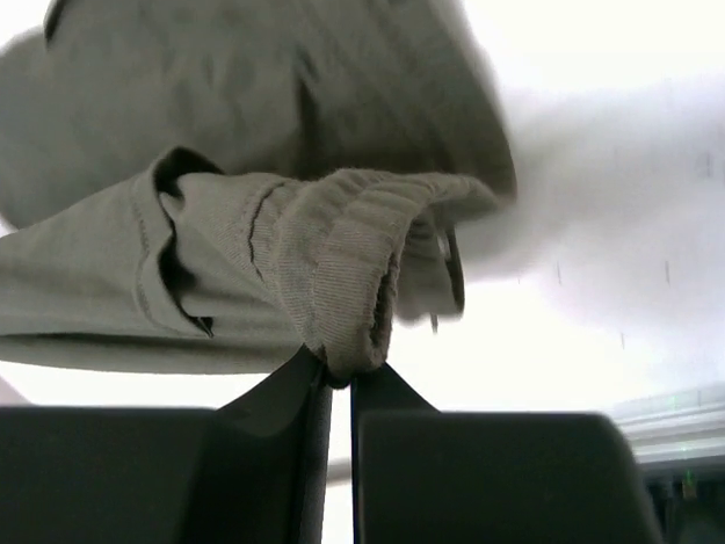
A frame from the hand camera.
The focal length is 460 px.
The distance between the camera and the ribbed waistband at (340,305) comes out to 11 centimetres.
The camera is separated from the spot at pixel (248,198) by 15 centimetres.
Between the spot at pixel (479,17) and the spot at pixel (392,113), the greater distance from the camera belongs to the spot at pixel (392,113).
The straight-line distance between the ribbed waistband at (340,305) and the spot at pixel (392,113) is 15 centimetres.
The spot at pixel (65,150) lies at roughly 33 centimetres from the camera.
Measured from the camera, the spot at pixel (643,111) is 19 centimetres away.
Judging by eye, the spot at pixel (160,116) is 28 centimetres from the camera.
